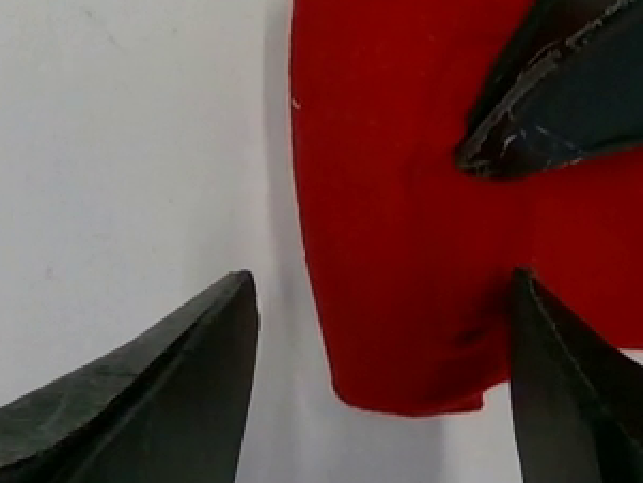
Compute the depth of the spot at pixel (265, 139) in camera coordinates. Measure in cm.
17 cm
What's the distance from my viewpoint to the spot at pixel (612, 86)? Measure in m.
0.13 m
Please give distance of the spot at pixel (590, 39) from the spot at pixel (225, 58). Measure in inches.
3 in
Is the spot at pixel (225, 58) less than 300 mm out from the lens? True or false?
true
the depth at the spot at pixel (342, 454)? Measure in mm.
194 mm
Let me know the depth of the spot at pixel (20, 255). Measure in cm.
18 cm
